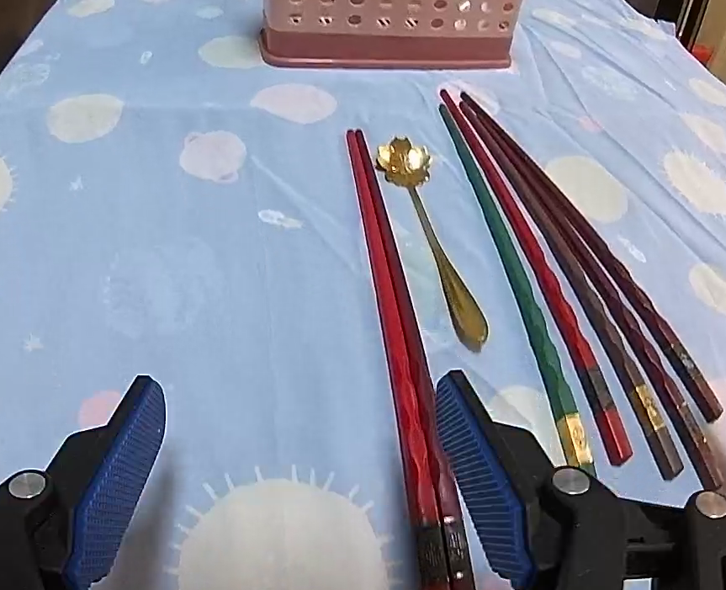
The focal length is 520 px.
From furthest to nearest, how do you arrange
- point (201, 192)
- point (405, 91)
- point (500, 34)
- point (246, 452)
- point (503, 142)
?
point (500, 34) > point (405, 91) > point (503, 142) > point (201, 192) > point (246, 452)

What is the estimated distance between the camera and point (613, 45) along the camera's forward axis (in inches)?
16.69

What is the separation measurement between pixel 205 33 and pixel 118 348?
269 millimetres

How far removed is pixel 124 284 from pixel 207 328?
1.63 inches

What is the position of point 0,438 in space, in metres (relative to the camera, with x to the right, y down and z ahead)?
(-0.123, 0.054, 0.143)

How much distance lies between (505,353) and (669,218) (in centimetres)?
15.5

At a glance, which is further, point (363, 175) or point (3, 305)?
point (363, 175)

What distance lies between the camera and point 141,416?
102 mm

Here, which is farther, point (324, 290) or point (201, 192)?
point (201, 192)

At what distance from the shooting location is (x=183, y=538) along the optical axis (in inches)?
5.40

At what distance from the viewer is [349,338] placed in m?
0.19

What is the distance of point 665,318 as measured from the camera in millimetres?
215

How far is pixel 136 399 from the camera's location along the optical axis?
10.5 cm

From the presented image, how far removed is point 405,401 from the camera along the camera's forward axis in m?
0.17

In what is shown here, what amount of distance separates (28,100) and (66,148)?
7.3 cm

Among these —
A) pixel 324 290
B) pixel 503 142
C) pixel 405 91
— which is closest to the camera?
pixel 324 290

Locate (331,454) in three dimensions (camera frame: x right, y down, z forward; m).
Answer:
(-0.009, 0.051, 0.161)

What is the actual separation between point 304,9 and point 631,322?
0.26m

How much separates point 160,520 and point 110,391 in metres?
0.05

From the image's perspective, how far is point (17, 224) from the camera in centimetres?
20.2

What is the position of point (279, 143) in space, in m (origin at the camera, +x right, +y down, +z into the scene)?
(-0.042, -0.078, 0.256)

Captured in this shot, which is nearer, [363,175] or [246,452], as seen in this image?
[246,452]

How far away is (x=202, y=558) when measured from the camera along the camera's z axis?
134 mm
